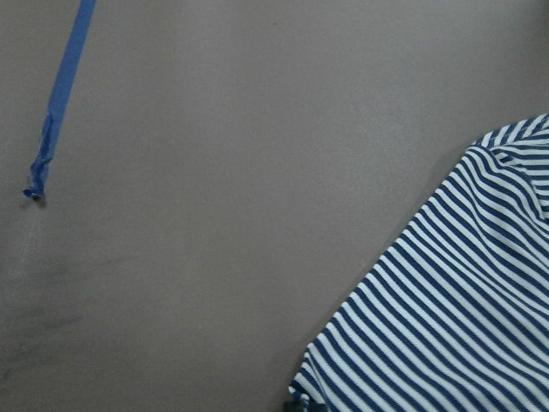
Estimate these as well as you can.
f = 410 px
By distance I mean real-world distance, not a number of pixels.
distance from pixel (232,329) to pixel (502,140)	7.4 inches
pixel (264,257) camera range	7.6 inches
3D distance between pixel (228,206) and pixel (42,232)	3.4 inches
